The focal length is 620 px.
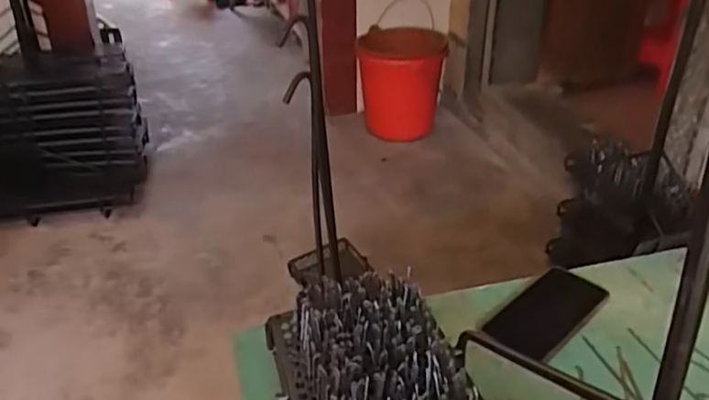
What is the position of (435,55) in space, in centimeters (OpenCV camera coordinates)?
(31.4, -55.8, 241.7)

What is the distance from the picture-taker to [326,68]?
2.47 metres

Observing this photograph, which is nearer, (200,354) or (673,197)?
(673,197)

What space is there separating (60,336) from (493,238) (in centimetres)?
125.7

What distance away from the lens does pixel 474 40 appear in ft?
8.88

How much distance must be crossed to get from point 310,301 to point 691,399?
386 mm

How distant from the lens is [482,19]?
8.519ft

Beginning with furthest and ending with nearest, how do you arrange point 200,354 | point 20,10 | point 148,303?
point 20,10, point 148,303, point 200,354

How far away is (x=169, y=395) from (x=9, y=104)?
1173 mm

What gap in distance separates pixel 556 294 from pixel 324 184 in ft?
1.64

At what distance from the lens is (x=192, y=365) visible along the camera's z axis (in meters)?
1.52

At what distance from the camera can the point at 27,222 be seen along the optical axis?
2152 millimetres

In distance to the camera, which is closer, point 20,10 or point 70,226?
point 70,226

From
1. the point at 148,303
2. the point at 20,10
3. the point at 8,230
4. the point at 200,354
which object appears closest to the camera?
the point at 200,354

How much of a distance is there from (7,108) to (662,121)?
1916mm

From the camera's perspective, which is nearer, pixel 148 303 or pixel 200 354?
pixel 200 354

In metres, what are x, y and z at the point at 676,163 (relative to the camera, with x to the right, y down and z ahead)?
(0.777, -0.087, 1.508)

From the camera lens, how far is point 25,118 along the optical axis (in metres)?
2.06

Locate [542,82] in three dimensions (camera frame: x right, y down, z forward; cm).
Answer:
(78.7, -49.2, 261.4)

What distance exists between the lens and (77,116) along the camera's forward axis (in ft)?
6.94

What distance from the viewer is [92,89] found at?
1.98m

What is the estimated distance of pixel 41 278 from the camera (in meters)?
1.89

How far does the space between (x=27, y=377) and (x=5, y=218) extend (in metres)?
0.84
